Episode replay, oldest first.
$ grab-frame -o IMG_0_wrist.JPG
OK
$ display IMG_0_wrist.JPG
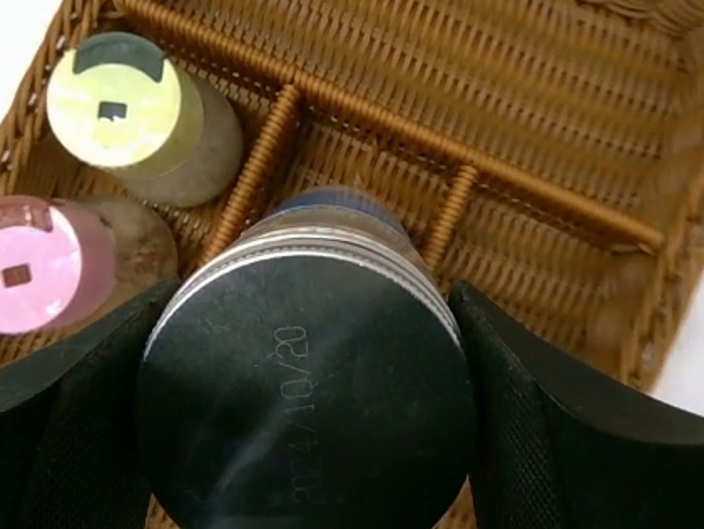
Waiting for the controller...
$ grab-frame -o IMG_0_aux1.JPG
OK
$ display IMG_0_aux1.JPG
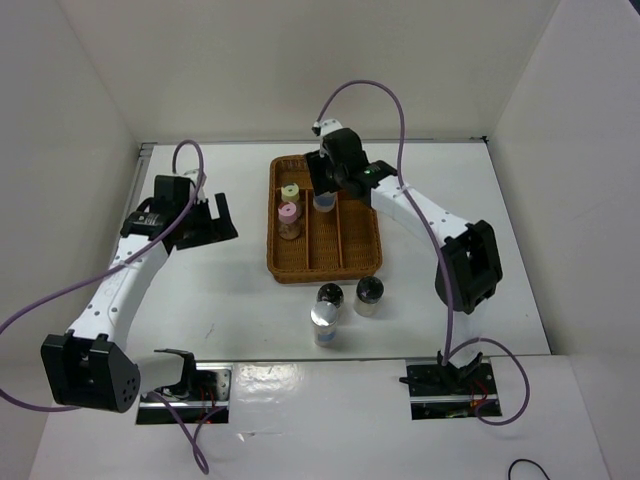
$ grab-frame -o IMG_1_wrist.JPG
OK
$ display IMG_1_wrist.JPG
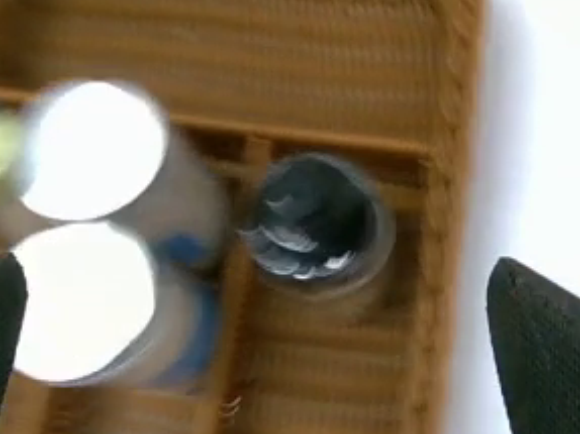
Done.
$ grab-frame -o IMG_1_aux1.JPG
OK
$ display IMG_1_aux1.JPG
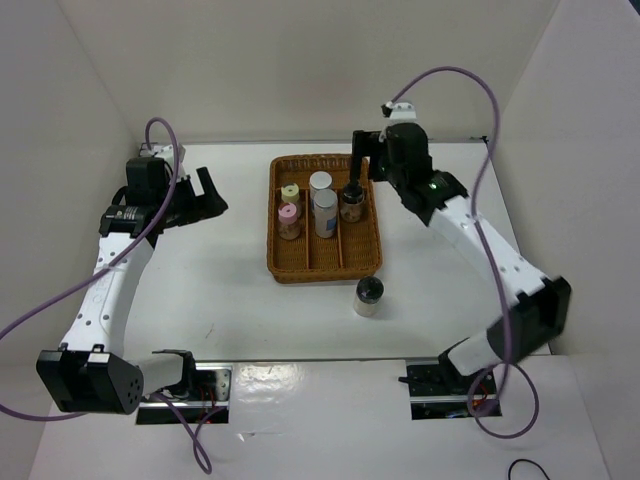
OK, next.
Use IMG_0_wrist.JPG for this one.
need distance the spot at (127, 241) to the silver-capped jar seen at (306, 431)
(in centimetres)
18.7
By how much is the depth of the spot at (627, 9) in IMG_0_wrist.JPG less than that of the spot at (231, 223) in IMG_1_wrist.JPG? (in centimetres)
11.0
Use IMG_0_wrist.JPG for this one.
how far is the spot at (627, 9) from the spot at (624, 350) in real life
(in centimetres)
16.9
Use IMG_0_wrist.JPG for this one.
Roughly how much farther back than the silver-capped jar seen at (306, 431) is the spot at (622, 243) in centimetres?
19.6
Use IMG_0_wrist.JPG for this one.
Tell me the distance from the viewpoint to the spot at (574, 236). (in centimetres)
32.5
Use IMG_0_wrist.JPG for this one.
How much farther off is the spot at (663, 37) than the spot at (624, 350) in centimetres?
4.4
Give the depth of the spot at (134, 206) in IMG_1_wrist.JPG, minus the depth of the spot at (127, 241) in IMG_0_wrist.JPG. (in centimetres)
4.3
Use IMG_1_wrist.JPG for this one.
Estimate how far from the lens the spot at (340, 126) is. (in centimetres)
45.3
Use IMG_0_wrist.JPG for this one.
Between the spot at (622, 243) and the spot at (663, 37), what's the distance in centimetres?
11.1
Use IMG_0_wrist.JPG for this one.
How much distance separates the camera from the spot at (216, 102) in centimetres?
28.8
